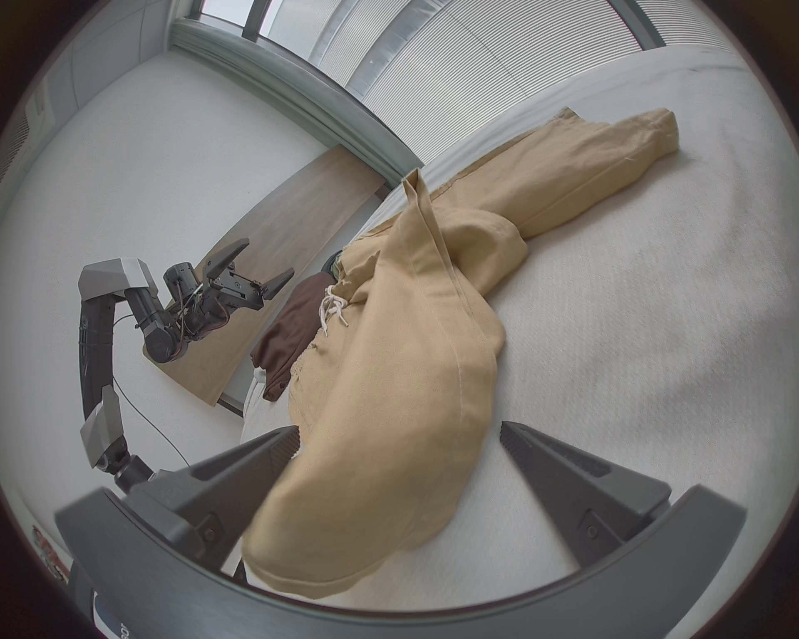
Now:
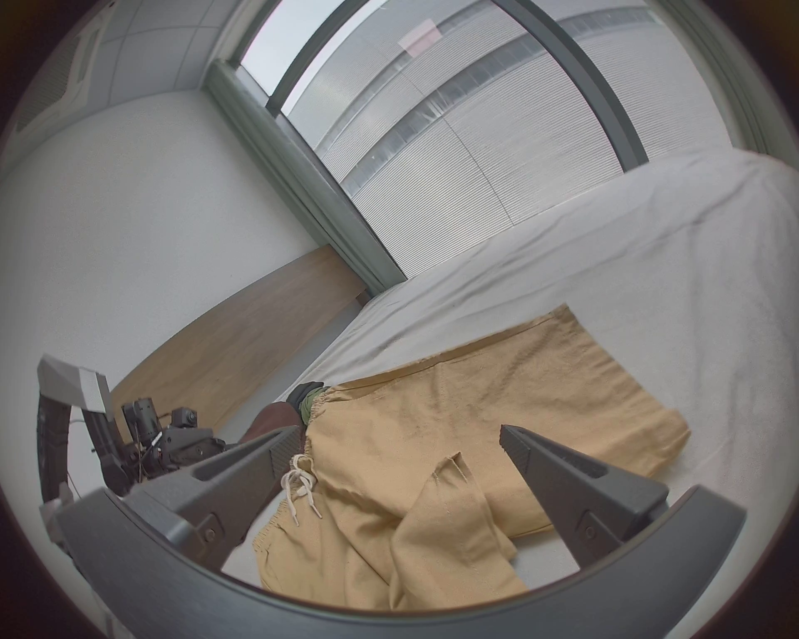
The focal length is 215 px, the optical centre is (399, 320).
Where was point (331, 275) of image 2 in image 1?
[347, 173]
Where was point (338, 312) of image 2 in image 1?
[360, 207]
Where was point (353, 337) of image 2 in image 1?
[377, 218]
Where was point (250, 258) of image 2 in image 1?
[263, 173]
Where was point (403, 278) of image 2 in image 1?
[422, 165]
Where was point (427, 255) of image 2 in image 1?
[444, 138]
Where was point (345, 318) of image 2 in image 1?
[367, 212]
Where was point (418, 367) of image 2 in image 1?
[437, 191]
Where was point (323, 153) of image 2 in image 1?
[316, 58]
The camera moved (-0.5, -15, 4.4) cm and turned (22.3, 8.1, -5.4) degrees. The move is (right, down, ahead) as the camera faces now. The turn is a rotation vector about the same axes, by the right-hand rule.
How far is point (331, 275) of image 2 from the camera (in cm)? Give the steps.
Match in image 1: (347, 173)
Lens distortion: too large to triangulate
Depth by eye ≈ 126.1 cm
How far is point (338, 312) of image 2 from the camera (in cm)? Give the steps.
Match in image 1: (360, 207)
Lens distortion: too large to triangulate
Depth by eye ≈ 120.4 cm
